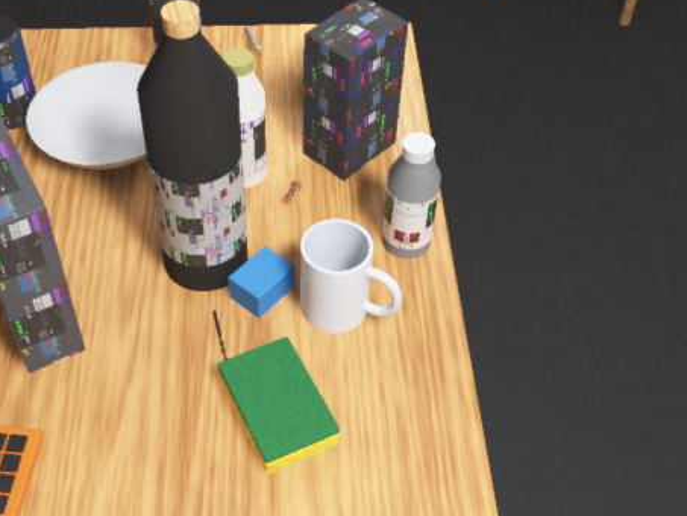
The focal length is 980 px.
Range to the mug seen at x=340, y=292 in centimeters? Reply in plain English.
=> 91.0 cm or so.
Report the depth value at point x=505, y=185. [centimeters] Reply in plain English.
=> 225.2 cm, roughly.
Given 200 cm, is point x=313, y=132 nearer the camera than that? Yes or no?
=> Yes
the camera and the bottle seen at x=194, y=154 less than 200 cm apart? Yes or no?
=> Yes
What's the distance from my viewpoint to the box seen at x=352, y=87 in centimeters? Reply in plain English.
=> Estimated at 99.1 cm.
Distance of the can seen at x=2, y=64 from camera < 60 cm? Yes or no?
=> No
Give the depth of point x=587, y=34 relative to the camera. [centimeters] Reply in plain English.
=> The depth is 262.5 cm.
